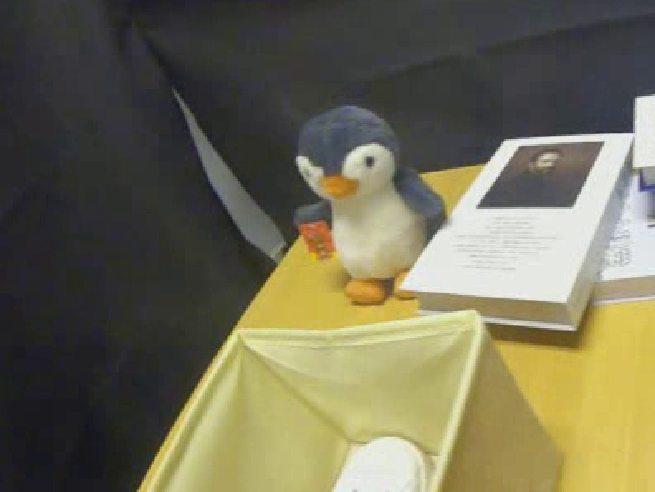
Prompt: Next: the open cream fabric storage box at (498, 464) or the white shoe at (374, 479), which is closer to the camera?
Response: The open cream fabric storage box

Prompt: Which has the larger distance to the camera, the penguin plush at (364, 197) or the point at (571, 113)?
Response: The point at (571, 113)

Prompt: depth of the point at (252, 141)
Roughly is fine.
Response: Roughly 1.11 m

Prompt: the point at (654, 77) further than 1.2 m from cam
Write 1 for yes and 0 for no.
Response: 0

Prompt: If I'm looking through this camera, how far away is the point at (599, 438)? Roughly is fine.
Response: Roughly 0.33 m

